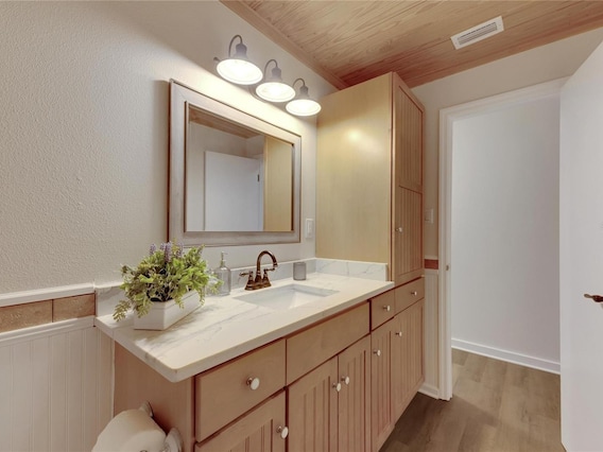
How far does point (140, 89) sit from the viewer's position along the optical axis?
1.06m

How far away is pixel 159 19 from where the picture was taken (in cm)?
111

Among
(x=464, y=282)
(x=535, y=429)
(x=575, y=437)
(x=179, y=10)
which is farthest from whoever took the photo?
(x=464, y=282)

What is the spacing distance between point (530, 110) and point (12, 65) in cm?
342

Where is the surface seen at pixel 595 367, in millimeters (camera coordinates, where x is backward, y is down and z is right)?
(-1258, 653, 1350)

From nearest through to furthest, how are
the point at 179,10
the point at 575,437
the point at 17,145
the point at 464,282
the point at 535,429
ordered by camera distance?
1. the point at 17,145
2. the point at 179,10
3. the point at 575,437
4. the point at 535,429
5. the point at 464,282

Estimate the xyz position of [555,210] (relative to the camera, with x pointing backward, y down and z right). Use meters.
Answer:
(-2.35, -0.13, 2.18)

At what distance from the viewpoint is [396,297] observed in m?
1.61

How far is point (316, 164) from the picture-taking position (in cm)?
193

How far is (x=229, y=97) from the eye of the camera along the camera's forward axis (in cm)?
137

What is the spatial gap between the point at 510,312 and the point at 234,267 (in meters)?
2.63

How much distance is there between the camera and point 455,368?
2.40m

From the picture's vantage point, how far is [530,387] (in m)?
2.10

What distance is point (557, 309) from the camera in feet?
7.64

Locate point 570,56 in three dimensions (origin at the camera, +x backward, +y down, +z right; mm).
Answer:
(-1630, -1008, 1603)

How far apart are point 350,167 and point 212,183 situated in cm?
89

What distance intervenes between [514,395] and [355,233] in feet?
5.68

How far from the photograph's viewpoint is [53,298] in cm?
84

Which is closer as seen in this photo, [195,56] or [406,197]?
[195,56]

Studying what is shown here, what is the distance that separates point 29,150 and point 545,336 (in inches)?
139

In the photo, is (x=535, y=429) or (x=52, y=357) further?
(x=535, y=429)

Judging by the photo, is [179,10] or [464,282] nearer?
[179,10]

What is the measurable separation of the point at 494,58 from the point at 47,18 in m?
2.38
